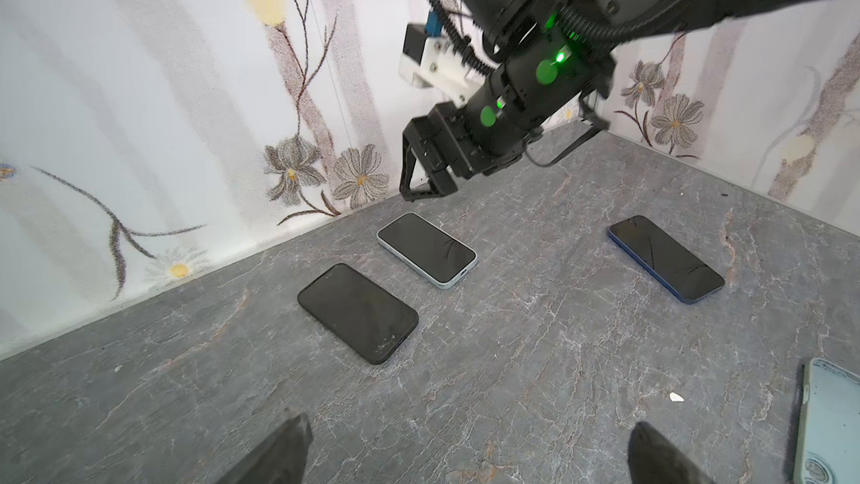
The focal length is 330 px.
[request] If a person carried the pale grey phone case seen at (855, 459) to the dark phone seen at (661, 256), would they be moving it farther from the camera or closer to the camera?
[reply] Farther.
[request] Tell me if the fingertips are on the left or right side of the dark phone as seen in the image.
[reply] Left.
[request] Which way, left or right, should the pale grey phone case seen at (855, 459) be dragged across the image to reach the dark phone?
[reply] Left.
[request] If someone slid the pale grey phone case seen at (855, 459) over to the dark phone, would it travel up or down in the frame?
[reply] Up.
